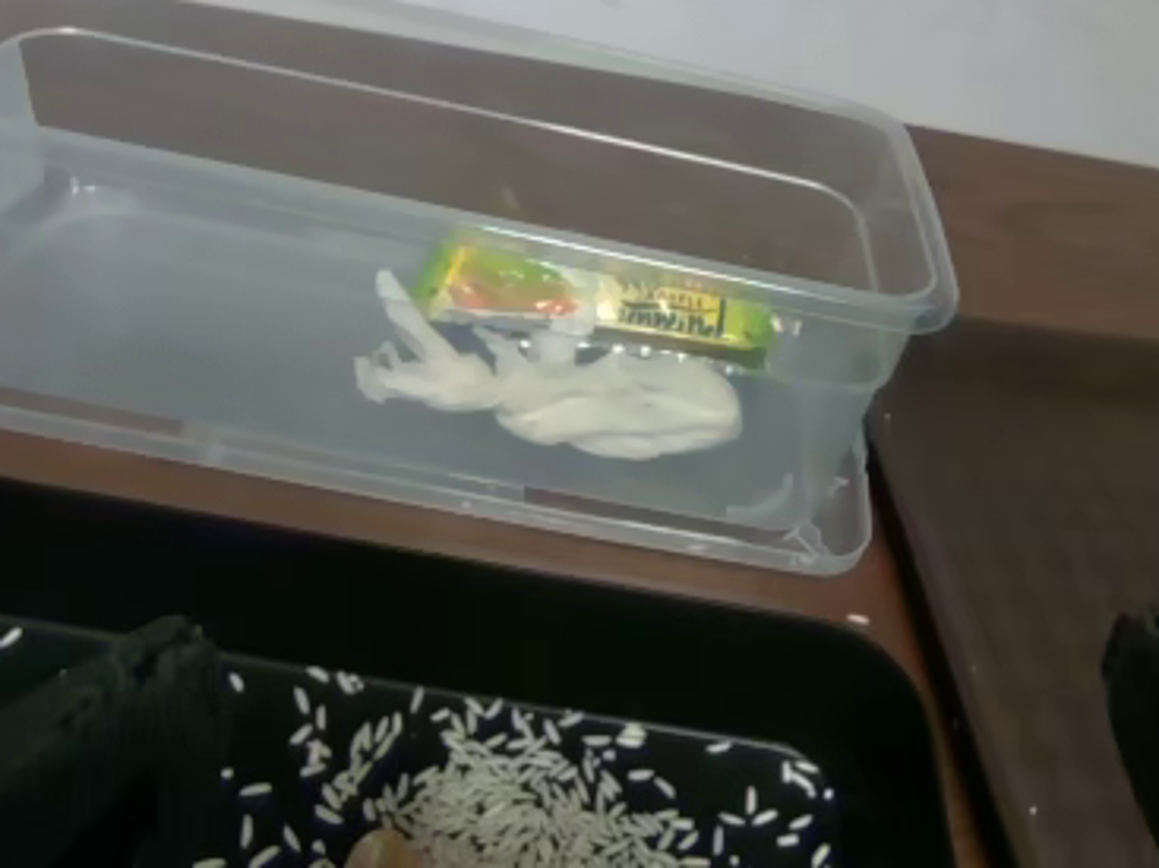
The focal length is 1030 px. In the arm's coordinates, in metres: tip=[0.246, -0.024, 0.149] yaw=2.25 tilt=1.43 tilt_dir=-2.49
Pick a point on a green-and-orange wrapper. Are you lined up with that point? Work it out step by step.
Green-and-orange wrapper: at (585, 301)
Spot straight below the gripper: below the picture
Error right in the picture ≈ -0.004 m
Error up in the picture ≈ 0.162 m
Picture right, in the arm's axes = (cos(yaw), sin(yaw)) = (cos(2.25), sin(2.25)) = (-0.628, 0.778)
Picture up, in the arm's axes = (-sin(yaw), cos(yaw)) = (-0.778, -0.628)
Move = error right · picture right + error up · picture up = -0.004 · (-0.628, 0.778) + 0.162 · (-0.778, -0.628) = (-0.124, -0.105) m
Target = tip + move = (0.246, -0.024) + (-0.124, -0.105) = (0.122, -0.129) m
Distance to move = √((-0.124)² + (-0.105)²) = 0.162 m
Lined up (within 0.02 m)? 0.162 ≥ 0.02, so no
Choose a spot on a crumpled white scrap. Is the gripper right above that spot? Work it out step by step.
Crumpled white scrap: at (551, 389)
Spot straight below the gripper: below the picture
Error right in the picture ≈ -0.007 m
Error up in the picture ≈ 0.169 m
Picture right, in the arm's axes = (cos(yaw), sin(yaw)) = (cos(2.25), sin(2.25)) = (-0.628, 0.778)
Picture up, in the arm's axes = (-sin(yaw), cos(yaw)) = (-0.778, -0.628)
Move = error right · picture right + error up · picture up = -0.007 · (-0.628, 0.778) + 0.169 · (-0.778, -0.628) = (-0.127, -0.112) m
Target = tip + move = (0.246, -0.024) + (-0.127, -0.112) = (0.119, -0.136) m
Distance to move = √((-0.127)² + (-0.112)²) = 0.169 m
Lined up (within 0.02 m)? 0.169 ≥ 0.02, so no
